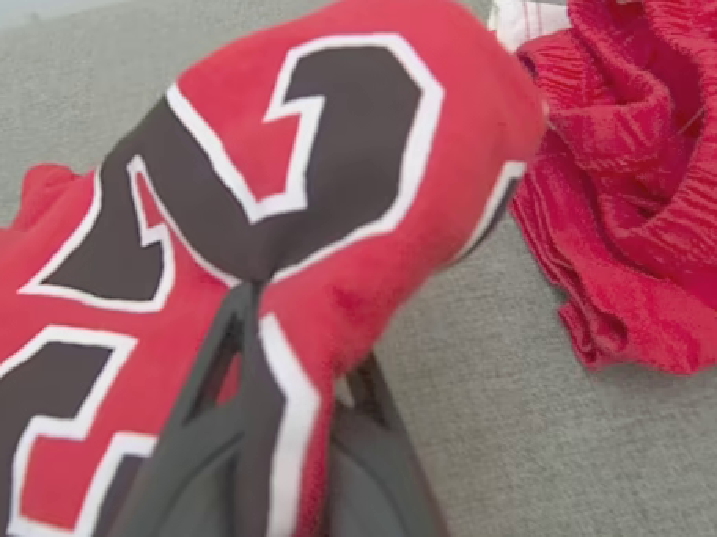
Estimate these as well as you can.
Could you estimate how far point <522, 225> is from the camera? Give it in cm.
23.9 cm
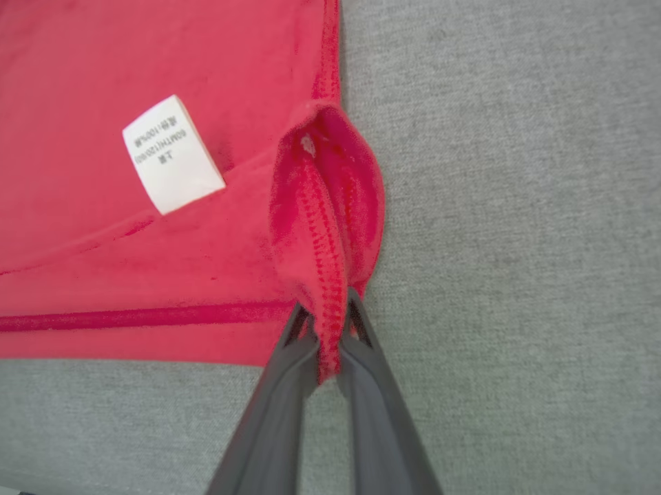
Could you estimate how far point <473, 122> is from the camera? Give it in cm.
11.4 cm
